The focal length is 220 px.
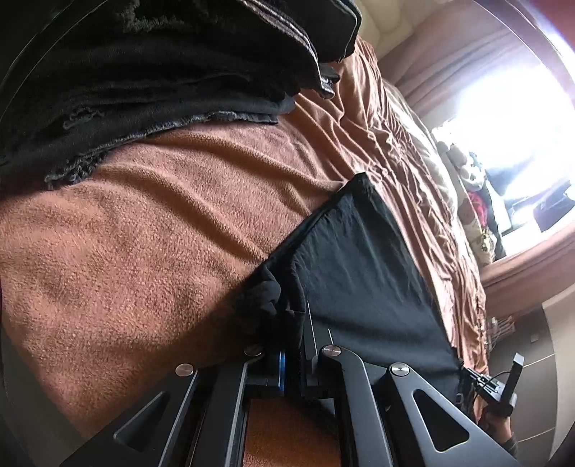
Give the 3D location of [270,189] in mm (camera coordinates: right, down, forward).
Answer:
(-14, -46, 173)

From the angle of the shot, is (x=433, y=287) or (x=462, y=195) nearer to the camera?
(x=433, y=287)

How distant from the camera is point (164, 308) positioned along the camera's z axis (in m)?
0.087

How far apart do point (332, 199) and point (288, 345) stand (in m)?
0.159

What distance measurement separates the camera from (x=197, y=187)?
127mm

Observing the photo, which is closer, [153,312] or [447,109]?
[153,312]

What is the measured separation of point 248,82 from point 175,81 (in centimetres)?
6.8

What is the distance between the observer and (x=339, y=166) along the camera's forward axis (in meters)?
0.260

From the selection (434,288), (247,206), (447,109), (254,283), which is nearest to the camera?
(254,283)

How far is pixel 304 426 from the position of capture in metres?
0.101

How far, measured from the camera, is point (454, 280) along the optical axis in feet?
1.656

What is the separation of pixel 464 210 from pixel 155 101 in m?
1.825

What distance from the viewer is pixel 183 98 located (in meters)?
0.096

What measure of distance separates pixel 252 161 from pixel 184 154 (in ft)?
0.176

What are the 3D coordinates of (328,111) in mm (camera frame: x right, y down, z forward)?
(66, -222, 308)

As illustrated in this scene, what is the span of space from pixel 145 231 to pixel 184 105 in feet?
0.254

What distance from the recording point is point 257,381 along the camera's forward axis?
6.7cm

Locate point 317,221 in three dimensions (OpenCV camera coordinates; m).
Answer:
(0.025, -0.021, 0.185)

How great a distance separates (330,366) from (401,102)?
1.201m

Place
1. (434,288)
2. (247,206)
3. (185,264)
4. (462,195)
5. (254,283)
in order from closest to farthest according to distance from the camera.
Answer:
(185,264)
(254,283)
(247,206)
(434,288)
(462,195)

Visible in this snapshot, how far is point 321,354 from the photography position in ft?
0.250

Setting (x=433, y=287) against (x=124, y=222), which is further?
(x=433, y=287)

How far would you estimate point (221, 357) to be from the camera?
0.313ft
